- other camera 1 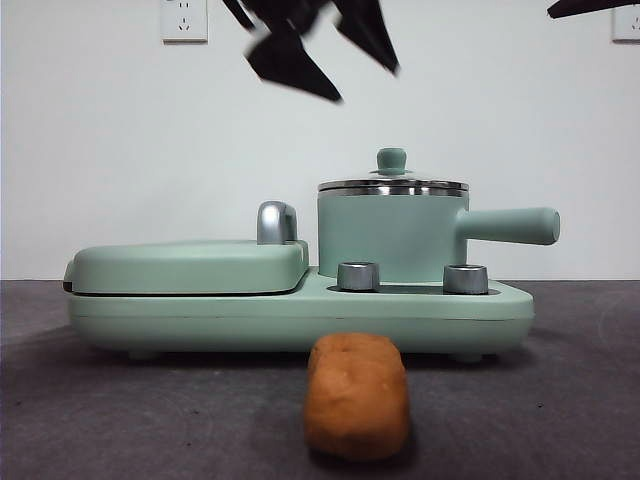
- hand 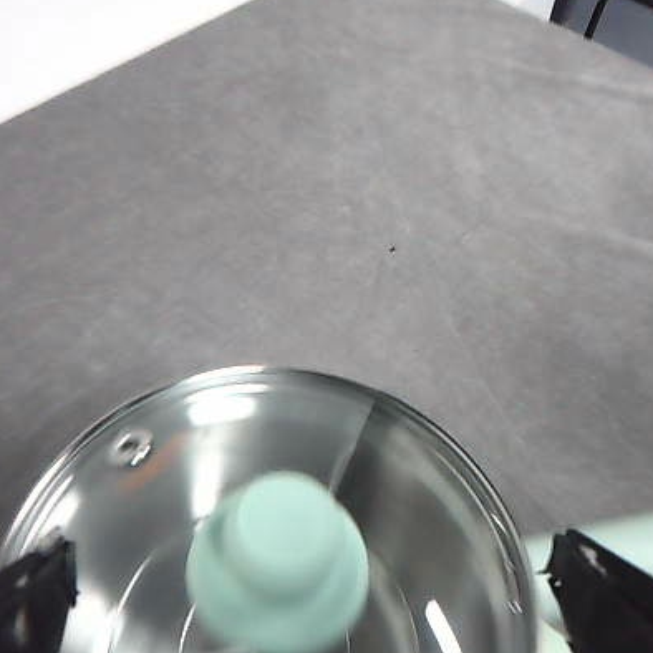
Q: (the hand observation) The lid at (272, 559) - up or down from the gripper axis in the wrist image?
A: Down
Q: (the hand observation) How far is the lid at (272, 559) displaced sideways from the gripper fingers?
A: 12 mm left
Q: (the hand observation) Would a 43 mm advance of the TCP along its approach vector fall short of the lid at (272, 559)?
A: Yes
